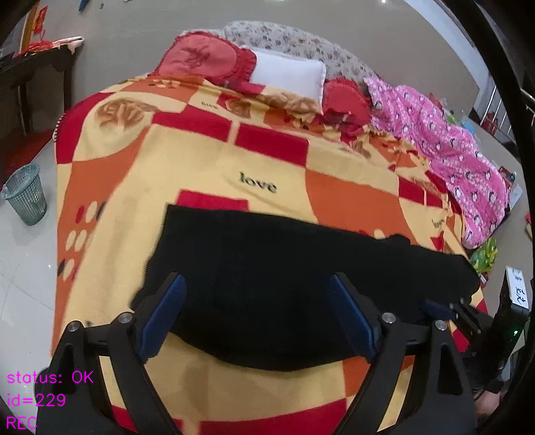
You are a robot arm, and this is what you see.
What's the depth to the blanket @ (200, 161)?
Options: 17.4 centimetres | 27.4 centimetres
27.4 centimetres
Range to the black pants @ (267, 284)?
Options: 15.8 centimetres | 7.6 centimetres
15.8 centimetres
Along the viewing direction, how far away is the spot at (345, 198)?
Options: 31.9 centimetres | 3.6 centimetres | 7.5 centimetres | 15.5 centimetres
31.9 centimetres
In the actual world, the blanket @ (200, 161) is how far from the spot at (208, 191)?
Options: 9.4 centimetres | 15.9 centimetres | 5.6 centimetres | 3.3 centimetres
5.6 centimetres
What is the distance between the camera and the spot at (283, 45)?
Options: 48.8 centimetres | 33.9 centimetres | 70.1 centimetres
70.1 centimetres
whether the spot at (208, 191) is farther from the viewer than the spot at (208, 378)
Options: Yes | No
Yes
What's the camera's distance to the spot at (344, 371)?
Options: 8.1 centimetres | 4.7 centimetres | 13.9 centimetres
13.9 centimetres
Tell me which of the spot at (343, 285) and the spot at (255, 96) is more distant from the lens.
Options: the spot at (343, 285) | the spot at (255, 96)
the spot at (255, 96)
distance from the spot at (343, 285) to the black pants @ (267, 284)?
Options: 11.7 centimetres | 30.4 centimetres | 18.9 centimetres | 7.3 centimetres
7.3 centimetres
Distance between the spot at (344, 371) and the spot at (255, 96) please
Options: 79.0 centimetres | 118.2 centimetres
79.0 centimetres
